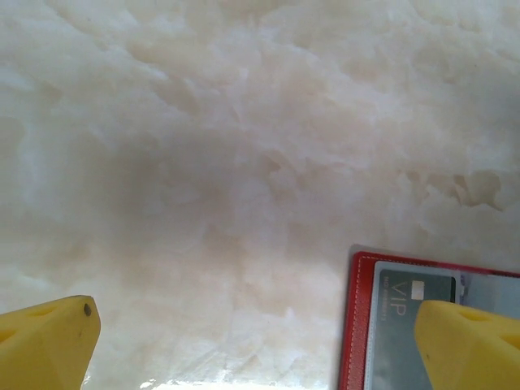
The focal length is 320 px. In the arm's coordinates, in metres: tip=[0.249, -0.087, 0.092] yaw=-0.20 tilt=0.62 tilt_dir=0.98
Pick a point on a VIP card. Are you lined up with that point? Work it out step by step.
VIP card: pixel (410, 295)
Where the gripper would land if lowered vertically: (217, 277)
Offset right in the picture: about 0.115 m
Offset up in the picture: about -0.012 m
Picture right, in the arm's axes = (cos(yaw), sin(yaw)) = (cos(-0.20), sin(-0.20)) = (0.980, -0.199)
Picture up, in the arm's axes = (-sin(yaw), cos(yaw)) = (0.199, 0.980)
Move = offset right * picture right + offset up * picture up = 0.115 * (0.980, -0.199) + (-0.012) * (0.199, 0.980) = (0.110, -0.035) m
Target = tip + move = (0.249, -0.087) + (0.110, -0.035) = (0.359, -0.122) m
Distance to move = sqrt(0.110^2 + (-0.035)^2) = 0.115 m
Lined up (within 0.02 m)? 0.115 >= 0.02, so no
